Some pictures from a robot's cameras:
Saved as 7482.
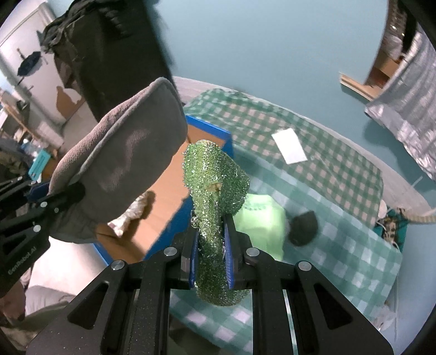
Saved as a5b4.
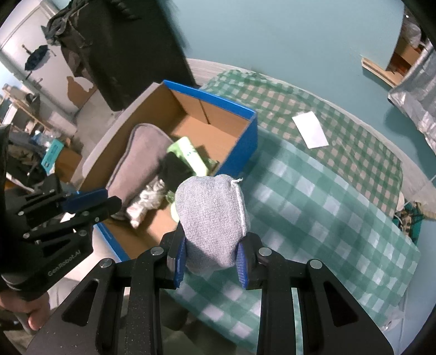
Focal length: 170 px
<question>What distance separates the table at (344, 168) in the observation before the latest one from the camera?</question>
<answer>Somewhere near 68.1 cm.</answer>
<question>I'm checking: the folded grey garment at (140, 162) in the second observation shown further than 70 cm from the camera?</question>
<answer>No.</answer>
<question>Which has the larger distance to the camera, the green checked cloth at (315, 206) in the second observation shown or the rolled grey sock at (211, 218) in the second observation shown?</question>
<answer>The green checked cloth sits farther back.</answer>
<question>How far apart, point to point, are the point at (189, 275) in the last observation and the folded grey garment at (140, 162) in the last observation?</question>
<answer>That's roughly 23.0 cm.</answer>
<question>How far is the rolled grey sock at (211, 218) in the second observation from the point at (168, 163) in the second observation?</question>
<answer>I get 22.7 cm.</answer>
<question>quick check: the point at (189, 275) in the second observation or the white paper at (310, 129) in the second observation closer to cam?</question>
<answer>The closer one is the point at (189, 275) in the second observation.</answer>
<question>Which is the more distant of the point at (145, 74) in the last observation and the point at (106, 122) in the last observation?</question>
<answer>The point at (106, 122) in the last observation, it's more distant.</answer>
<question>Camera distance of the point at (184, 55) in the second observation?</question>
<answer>The depth is 92.7 cm.</answer>
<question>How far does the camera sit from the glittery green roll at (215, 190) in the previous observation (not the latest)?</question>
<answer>It's roughly 10.7 cm from the lens.</answer>
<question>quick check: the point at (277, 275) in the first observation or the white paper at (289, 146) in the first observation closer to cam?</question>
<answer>The point at (277, 275) in the first observation is nearer.</answer>
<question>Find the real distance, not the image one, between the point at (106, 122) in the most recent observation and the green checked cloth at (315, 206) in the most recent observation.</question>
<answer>Best guess: 201.7 cm.</answer>
